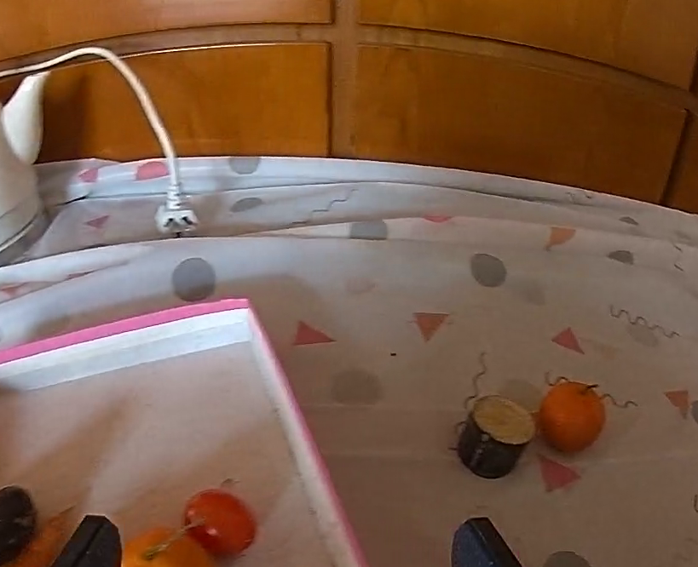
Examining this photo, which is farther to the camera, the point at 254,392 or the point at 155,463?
the point at 254,392

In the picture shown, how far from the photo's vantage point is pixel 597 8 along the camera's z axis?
424mm

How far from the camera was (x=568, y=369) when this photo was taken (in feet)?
1.079

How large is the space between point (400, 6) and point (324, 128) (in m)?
0.144

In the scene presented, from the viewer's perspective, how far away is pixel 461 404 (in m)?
0.292

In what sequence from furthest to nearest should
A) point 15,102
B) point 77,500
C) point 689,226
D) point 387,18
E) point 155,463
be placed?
point 689,226
point 387,18
point 15,102
point 155,463
point 77,500

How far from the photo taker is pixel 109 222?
439 millimetres

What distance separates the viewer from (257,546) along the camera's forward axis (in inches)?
7.86

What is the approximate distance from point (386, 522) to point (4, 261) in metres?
0.385

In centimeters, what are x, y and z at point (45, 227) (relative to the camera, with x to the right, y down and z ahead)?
(-28.2, -6.4, 43.6)

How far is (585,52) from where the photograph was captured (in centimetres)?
45.1

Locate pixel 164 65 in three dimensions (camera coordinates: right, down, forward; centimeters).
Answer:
(-16.6, -21.6, 44.9)

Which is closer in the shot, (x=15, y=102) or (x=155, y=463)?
(x=155, y=463)

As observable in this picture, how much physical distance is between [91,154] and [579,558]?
541 mm

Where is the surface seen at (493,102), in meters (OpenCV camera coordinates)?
(0.144, -0.182, 0.485)

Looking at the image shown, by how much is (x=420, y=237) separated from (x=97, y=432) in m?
0.267

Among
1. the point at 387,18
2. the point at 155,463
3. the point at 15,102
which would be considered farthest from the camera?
the point at 387,18

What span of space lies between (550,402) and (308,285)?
183mm

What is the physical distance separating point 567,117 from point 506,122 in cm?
6.7

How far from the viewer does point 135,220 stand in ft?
1.444

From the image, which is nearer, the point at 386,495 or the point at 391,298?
the point at 386,495

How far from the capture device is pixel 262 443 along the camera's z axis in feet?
0.811

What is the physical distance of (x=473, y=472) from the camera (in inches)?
9.88
